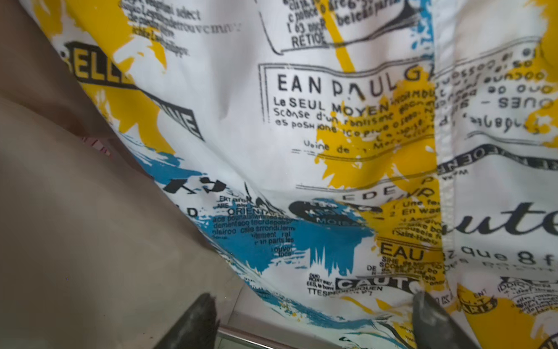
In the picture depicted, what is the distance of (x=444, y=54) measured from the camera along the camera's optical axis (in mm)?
82

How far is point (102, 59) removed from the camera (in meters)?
0.144

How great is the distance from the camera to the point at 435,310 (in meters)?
0.082

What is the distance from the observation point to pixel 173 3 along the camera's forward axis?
10.3cm

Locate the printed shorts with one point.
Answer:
(358,93)

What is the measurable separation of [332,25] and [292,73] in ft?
0.078

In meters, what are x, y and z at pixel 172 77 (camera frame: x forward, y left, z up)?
(0.123, 0.044, 0.039)

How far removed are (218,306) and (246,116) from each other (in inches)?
14.05

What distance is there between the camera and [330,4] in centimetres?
8.5

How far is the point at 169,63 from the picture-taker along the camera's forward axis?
0.394 feet

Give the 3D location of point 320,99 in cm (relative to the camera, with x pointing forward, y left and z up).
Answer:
(10.9, -1.7, 2.8)

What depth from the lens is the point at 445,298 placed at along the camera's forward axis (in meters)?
0.209

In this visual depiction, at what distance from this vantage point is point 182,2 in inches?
3.97
